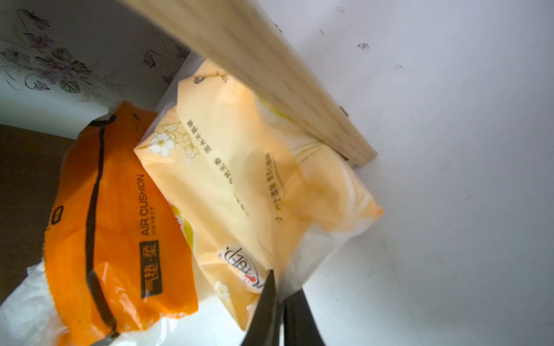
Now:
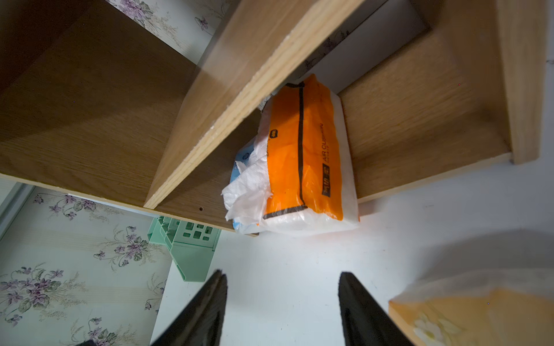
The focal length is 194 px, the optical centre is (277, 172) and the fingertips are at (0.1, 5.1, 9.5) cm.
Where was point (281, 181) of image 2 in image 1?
[73, 302]
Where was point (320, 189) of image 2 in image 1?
[136, 293]
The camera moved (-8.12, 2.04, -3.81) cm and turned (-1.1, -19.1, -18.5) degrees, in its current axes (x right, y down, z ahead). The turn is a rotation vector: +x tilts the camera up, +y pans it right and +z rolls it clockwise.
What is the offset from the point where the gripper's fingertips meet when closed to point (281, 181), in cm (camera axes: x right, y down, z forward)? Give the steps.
In image 1: (73, 302)
Lens distortion: small
Corrected for the turn = (73, 302) rotated by (1.1, 19.1, 18.5) degrees = (157, 222)
Shift in x = 157 − 281 = -124 px
Pixels from centre = 157 − 277 = -120 px
Depth = (focal length × move right − pixels from centre × move ahead) ÷ shift = (194 × (-8.12) − (-120) × (-3.81)) ÷ (-124) = (-1575.28 − 457.2) ÷ (-124) = -2032.48 ÷ (-124) = 16.4 cm
Right of the camera = (x − centre x) × depth ÷ focal length = (281 − 277) × 16.4 ÷ 194 = 0.3 cm
Down from the camera = (y − centre y) × depth ÷ focal length = (181 − 172) × 16.4 ÷ 194 = 0.8 cm
From the fingertips = (right, down, depth) − fingertips = (0.3, 0.8, 16.4) − (0.1, 5.1, 9.5) = (0.2, -4.3, 6.9) cm
If I closed now, would that point be between the fingertips? no
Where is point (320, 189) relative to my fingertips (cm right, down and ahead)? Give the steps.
In image 1: (136, 293)
Lens distortion: small
Corrected for the turn = (136, 293) rotated by (1.1, 19.1, 18.5) degrees = (195, 235)
Shift in x = 195 − 320 = -125 px
Pixels from centre = 195 − 277 = -82 px
Depth = (focal length × move right − pixels from centre × move ahead) ÷ shift = (194 × (-8.12) − (-82) × (-3.81)) ÷ (-125) = (-1575.28 − 312.42) ÷ (-125) = -1887.7 ÷ (-125) = 15.1 cm
Right of the camera = (x − centre x) × depth ÷ focal length = (320 − 277) × 15.1 ÷ 194 = 3.3 cm
Down from the camera = (y − centre y) × depth ÷ focal length = (189 − 172) × 15.1 ÷ 194 = 1.3 cm
From the fingertips = (right, down, depth) − fingertips = (3.3, 1.3, 15.1) − (0.1, 5.1, 9.5) = (3.2, -3.8, 5.6) cm
If I closed now, would that point be between the fingertips? no
